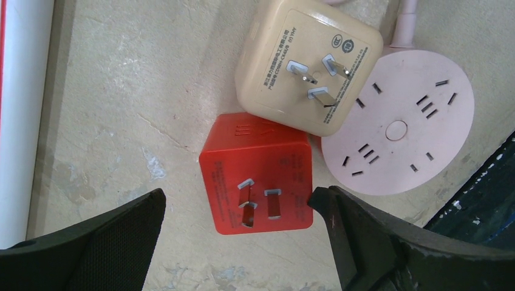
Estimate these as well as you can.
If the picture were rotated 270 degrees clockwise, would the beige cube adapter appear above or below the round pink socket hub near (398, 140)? below
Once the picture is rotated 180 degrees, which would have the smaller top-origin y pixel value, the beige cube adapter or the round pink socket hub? the round pink socket hub
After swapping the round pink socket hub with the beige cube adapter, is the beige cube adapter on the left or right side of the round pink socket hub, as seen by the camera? right
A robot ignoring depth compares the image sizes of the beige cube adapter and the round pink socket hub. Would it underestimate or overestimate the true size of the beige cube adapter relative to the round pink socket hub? overestimate
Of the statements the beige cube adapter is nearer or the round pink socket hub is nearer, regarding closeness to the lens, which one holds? the beige cube adapter is nearer
